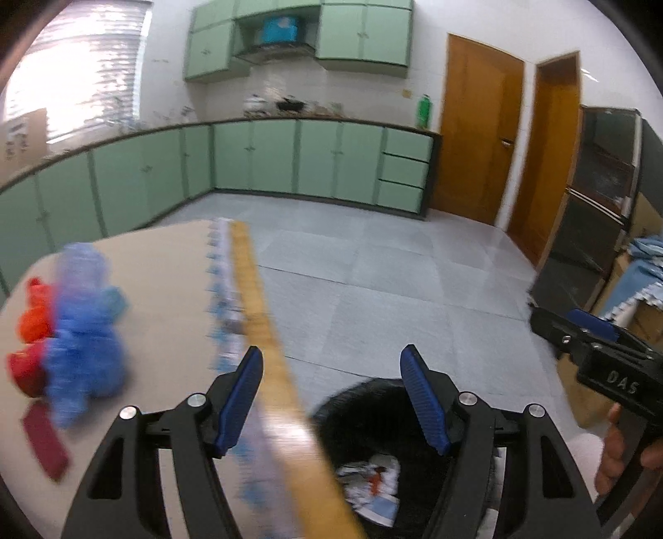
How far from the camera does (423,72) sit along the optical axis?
1.681 metres

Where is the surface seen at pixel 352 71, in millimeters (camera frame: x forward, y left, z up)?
(1805, -199, 2020)

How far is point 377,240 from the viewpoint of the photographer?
159.6cm

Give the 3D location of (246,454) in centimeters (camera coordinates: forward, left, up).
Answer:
(13.3, 5.7, -11.4)

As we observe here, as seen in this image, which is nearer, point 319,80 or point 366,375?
point 366,375

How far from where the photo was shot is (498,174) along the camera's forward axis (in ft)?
6.686

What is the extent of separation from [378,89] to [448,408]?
8.687ft

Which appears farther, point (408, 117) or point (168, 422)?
point (408, 117)

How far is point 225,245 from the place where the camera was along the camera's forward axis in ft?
1.155

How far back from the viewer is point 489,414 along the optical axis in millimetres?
62

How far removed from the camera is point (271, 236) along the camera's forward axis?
4.947 ft

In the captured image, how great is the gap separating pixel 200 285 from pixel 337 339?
66.4cm

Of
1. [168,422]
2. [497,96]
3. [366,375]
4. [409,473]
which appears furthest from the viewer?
[497,96]

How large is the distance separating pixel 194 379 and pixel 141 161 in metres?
1.946

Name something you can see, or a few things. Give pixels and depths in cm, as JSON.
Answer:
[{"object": "beige tabletop", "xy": [166, 282], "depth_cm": 27.2}]

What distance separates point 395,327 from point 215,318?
2.684 ft

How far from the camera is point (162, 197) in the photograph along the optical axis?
163.1cm

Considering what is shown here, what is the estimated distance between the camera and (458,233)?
1895mm
